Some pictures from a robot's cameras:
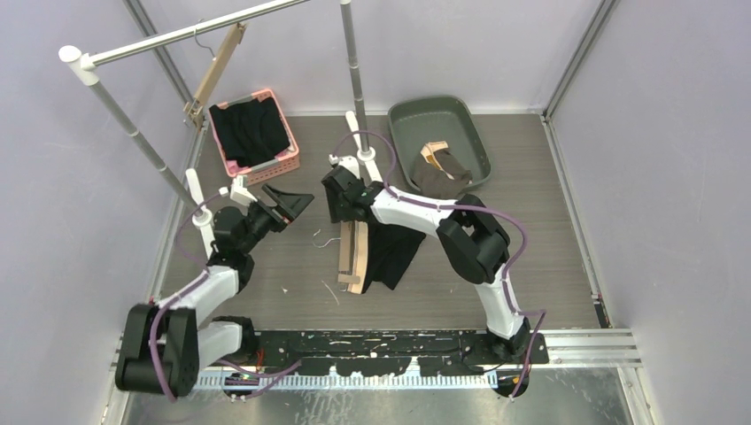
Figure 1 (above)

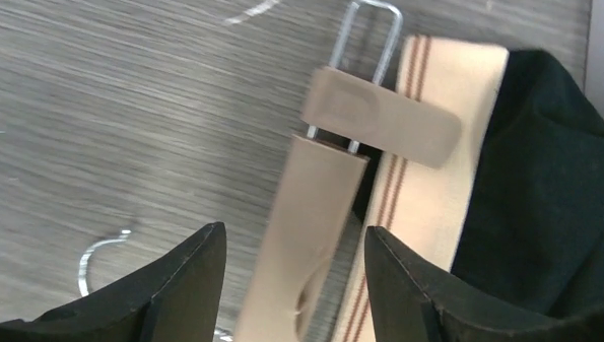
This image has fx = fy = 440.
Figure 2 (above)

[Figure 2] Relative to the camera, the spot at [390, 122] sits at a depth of 0.156 m.
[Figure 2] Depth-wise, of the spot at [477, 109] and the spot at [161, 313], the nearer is the spot at [161, 313].
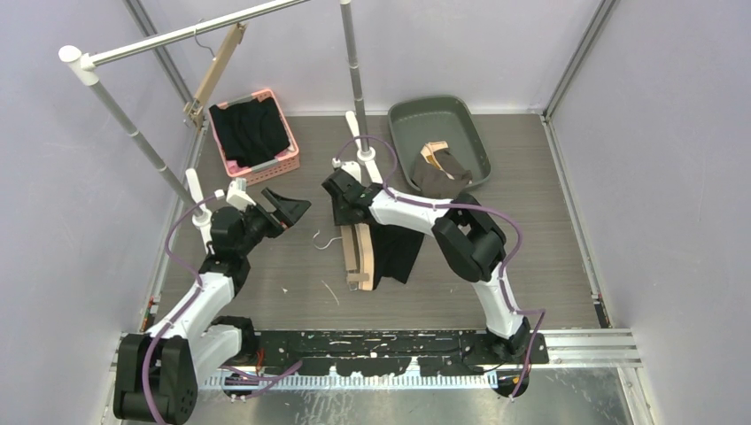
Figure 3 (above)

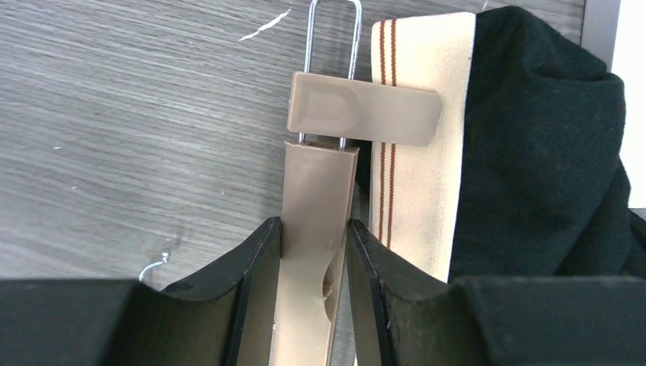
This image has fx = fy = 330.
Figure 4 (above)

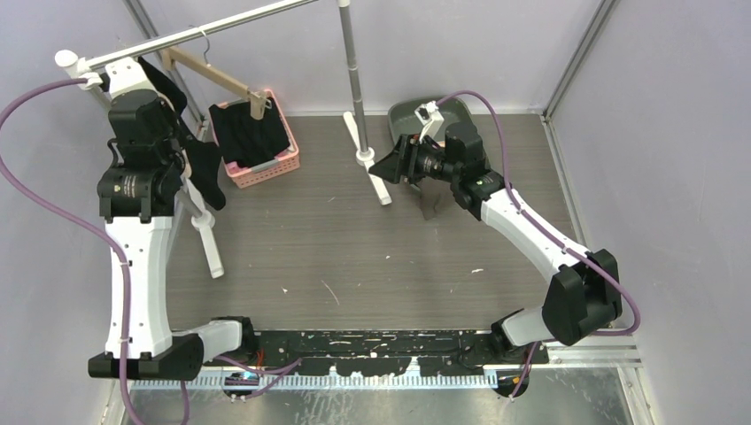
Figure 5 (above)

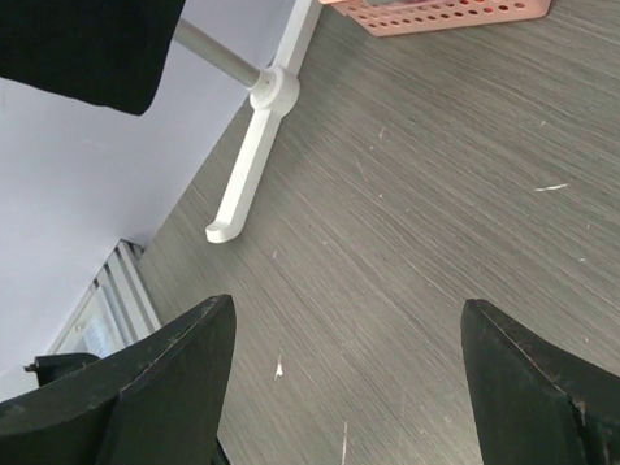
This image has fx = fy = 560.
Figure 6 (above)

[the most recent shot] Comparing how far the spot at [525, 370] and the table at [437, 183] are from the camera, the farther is the table at [437, 183].
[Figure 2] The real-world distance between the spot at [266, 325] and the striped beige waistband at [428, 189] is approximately 0.084 m.
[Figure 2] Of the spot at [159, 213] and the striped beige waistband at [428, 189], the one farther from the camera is the spot at [159, 213].
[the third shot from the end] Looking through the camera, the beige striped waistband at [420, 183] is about 0.128 m away.
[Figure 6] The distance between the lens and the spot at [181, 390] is 0.105 m.
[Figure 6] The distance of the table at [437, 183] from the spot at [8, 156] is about 0.529 m.
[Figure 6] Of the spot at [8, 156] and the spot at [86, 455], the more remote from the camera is the spot at [8, 156].
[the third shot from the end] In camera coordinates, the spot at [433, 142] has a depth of 0.122 m.
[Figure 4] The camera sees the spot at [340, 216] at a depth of 0.131 m.
